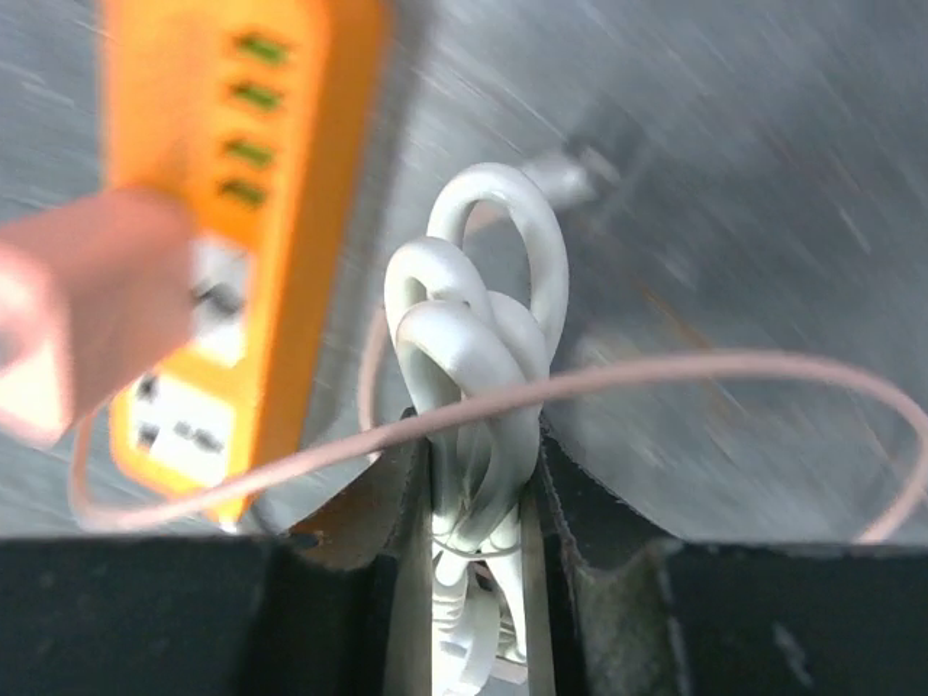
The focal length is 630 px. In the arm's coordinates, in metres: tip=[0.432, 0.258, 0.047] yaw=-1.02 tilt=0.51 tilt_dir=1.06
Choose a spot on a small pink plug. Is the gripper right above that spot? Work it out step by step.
Small pink plug: pixel (63, 282)
Spot straight below the gripper: (514, 359)
Gap right in the picture ≈ -0.074 m
Gap up in the picture ≈ 0.041 m
Picture right, in the arm's axes = (cos(yaw), sin(yaw)) = (cos(-1.02), sin(-1.02)) = (0.523, -0.852)
Picture up, in the arm's axes = (-sin(yaw), cos(yaw)) = (0.852, 0.523)
Move = gap right × picture right + gap up × picture up = -0.074 × (0.523, -0.852) + 0.041 × (0.852, 0.523) = (-0.004, 0.084) m
Target = tip + move = (0.432, 0.258) + (-0.004, 0.084) = (0.428, 0.342) m
Distance to move = √((-0.004)² + 0.084²) = 0.084 m
Lined up (within 0.02 m)? 0.084 ≥ 0.02, so no
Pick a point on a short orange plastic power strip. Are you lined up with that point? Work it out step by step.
Short orange plastic power strip: pixel (241, 80)
Spot straight below the gripper: (514, 359)
Gap right in the picture ≈ -0.052 m
Gap up in the picture ≈ 0.074 m
Picture right, in the arm's axes = (cos(yaw), sin(yaw)) = (cos(-1.02), sin(-1.02)) = (0.523, -0.852)
Picture up, in the arm's axes = (-sin(yaw), cos(yaw)) = (0.852, 0.523)
Move = gap right × picture right + gap up × picture up = -0.052 × (0.523, -0.852) + 0.074 × (0.852, 0.523) = (0.036, 0.083) m
Target = tip + move = (0.432, 0.258) + (0.036, 0.083) = (0.468, 0.341) m
Distance to move = √(0.036² + 0.083²) = 0.090 m
Lined up (within 0.02 m)? 0.090 ≥ 0.02, so no
